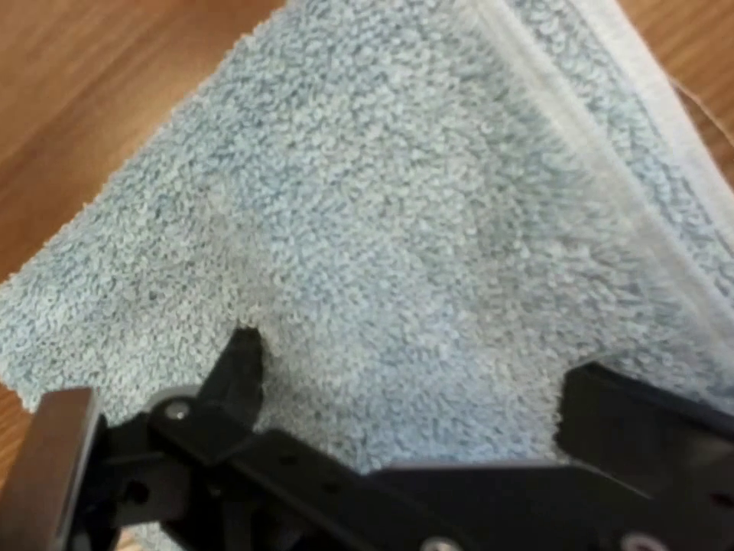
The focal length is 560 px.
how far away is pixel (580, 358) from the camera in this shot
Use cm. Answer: 15 cm.
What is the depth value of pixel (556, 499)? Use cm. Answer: 9 cm.
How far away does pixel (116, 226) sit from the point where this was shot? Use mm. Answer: 161 mm.
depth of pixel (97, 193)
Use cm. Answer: 17 cm.
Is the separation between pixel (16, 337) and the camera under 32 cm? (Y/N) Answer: Y.
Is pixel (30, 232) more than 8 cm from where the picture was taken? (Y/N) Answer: Y.
